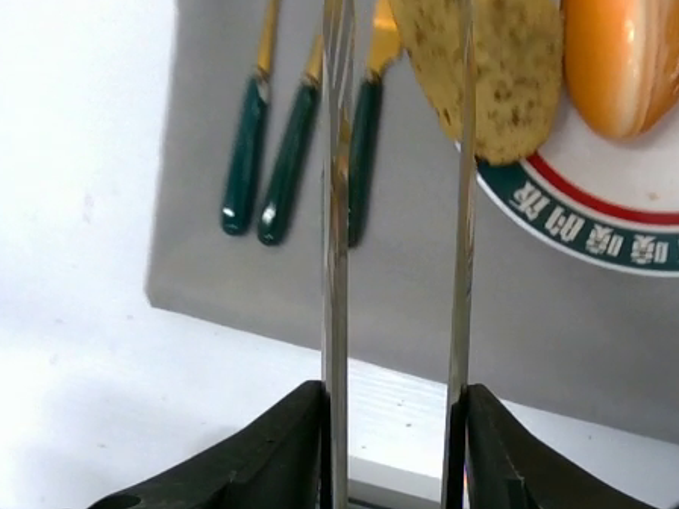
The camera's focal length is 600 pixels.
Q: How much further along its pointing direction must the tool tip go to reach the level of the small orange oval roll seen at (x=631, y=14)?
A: 12.5 cm
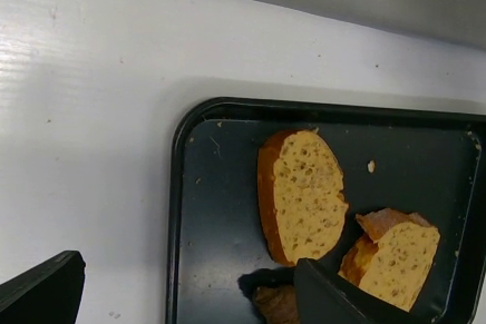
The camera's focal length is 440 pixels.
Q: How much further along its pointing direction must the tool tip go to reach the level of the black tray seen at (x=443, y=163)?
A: 22.6 cm
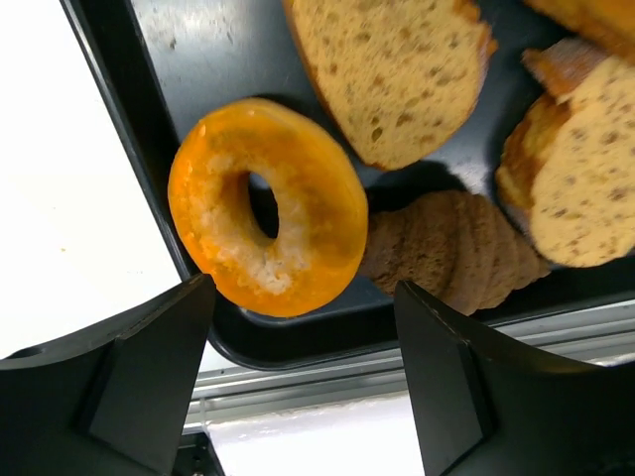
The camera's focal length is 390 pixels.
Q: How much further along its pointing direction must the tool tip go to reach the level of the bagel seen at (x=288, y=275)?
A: 1.5 cm
